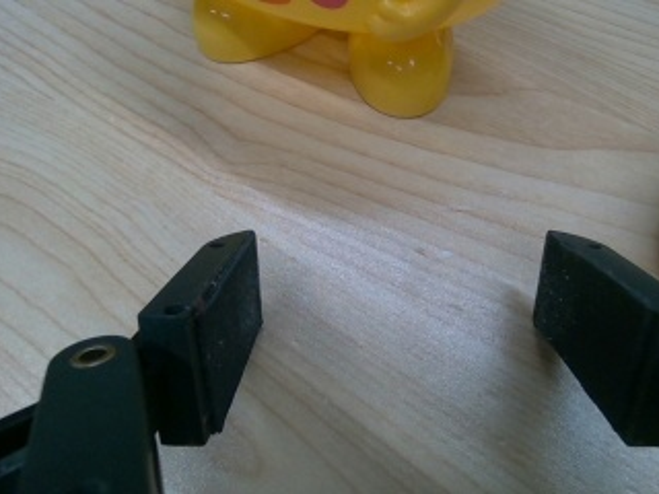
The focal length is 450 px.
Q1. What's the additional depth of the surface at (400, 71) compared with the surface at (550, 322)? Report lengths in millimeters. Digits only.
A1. 37

